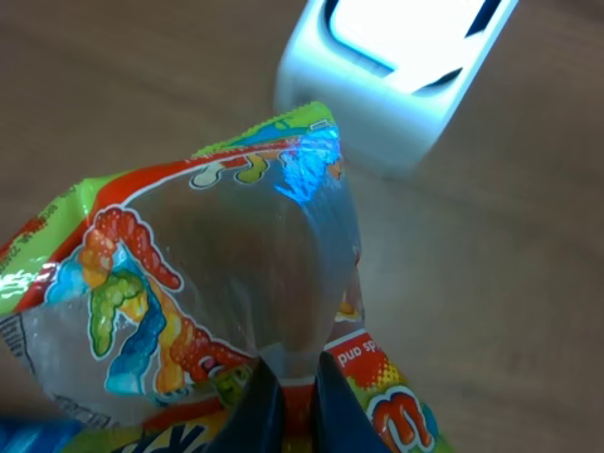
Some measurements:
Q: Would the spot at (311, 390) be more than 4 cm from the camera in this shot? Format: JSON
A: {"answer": true}
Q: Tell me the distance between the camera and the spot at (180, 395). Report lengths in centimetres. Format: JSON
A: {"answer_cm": 9.6}
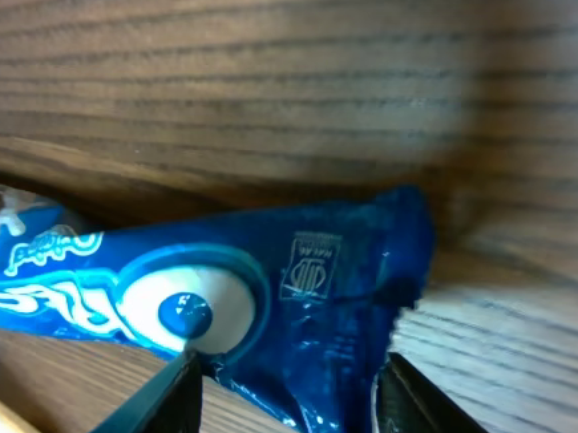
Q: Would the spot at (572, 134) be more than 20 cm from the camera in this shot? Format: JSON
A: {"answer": false}
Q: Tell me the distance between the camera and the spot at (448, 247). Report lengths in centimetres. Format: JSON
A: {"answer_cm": 10.1}
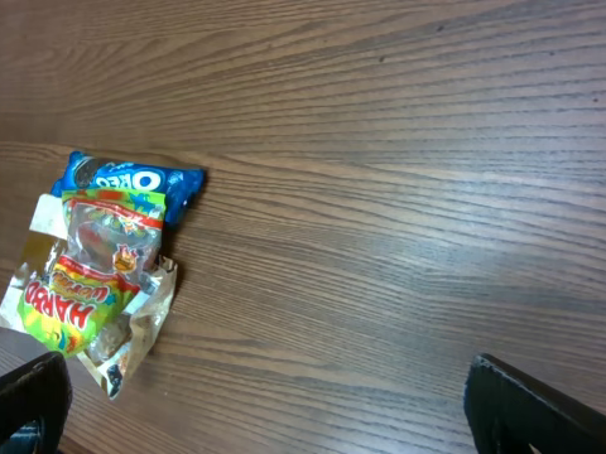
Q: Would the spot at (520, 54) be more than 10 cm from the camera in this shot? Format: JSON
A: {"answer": true}
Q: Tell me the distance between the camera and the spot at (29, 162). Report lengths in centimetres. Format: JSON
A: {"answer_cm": 51.1}
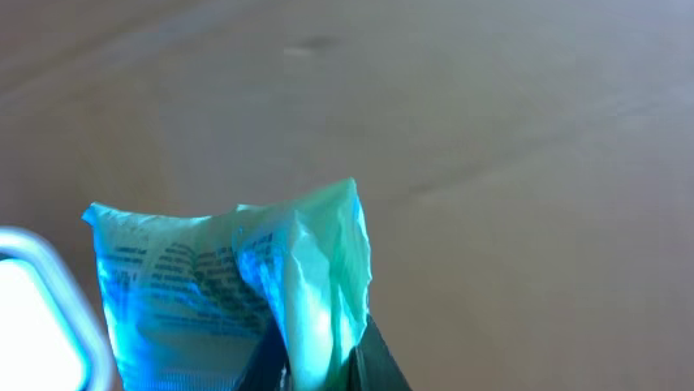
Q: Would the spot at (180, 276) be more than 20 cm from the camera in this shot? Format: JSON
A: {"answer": false}
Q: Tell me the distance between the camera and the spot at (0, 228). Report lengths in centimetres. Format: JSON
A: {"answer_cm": 22.2}
